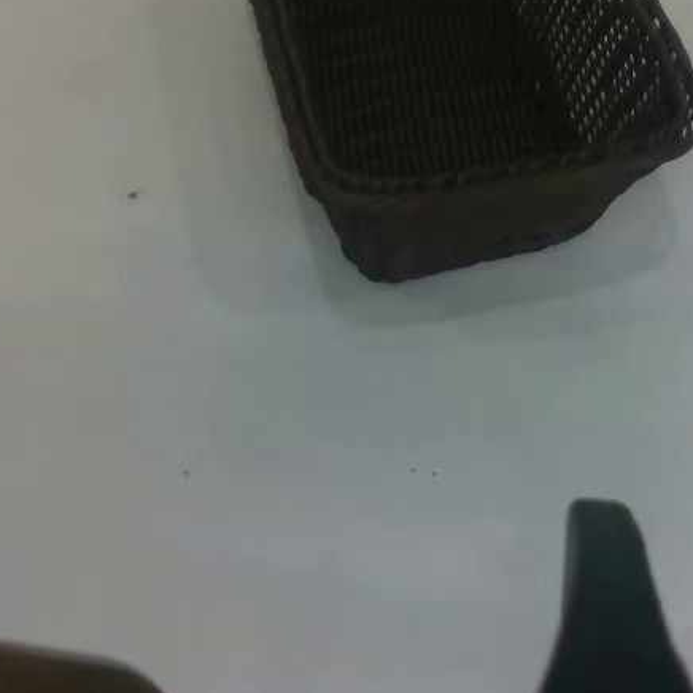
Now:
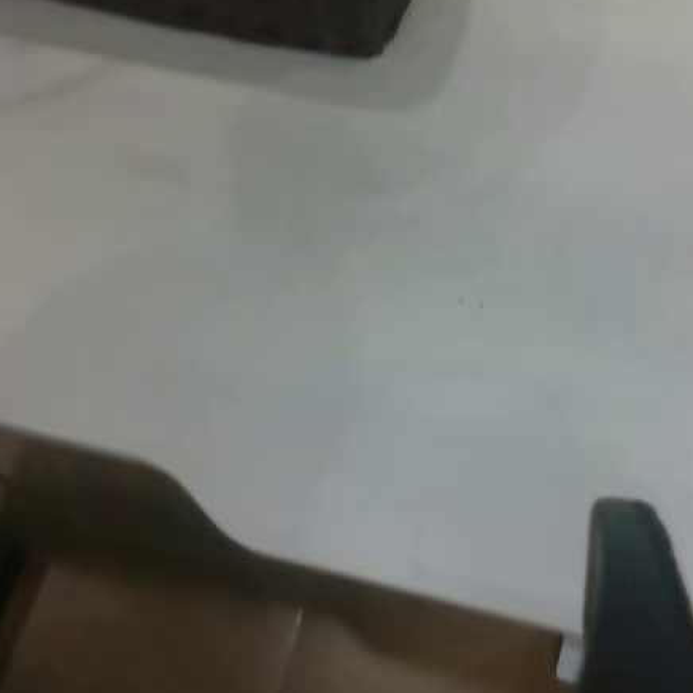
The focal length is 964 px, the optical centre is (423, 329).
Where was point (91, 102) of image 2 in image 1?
[51, 321]
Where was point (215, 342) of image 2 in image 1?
[177, 534]
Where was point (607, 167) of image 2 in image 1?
[533, 340]
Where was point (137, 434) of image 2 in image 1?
[102, 634]
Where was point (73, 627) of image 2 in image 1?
out of view
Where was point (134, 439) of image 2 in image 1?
[99, 639]
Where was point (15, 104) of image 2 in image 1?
out of view
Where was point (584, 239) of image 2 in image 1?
[519, 405]
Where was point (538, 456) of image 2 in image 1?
[499, 616]
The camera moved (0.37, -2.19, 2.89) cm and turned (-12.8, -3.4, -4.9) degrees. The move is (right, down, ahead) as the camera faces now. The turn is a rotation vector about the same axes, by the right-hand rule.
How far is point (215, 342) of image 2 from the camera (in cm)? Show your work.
Same point in image 1: (177, 534)
Lens distortion: small
Corrected for the turn = (177, 534) rotated by (12.8, 3.4, 4.9) degrees = (234, 296)
Parallax in y = 296 - 342 = -46 px
Pixels from centre = 296 - 329 = -33 px
Depth = (focal length × move down - pixels from centre × move ahead) / parallax = (964 × (-2.19) - (-33) × 2.89) / (-46) = (-2111.16 - (-95.37)) / (-46) = -2015.79 / (-46) = 43.8 cm
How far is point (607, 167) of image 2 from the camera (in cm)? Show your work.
Same point in image 1: (533, 340)
Lens distortion: small
Corrected for the turn = (533, 340) rotated by (12.8, 3.4, 4.9) degrees = (603, 133)
Parallax in y = 133 - 167 = -34 px
Pixels from centre = 133 - 329 = -196 px
Depth = (focal length × move down - pixels from centre × move ahead) / parallax = (964 × (-2.19) - (-196) × 2.89) / (-34) = (-2111.16 - (-566.44)) / (-34) = -1544.72 / (-34) = 45.4 cm
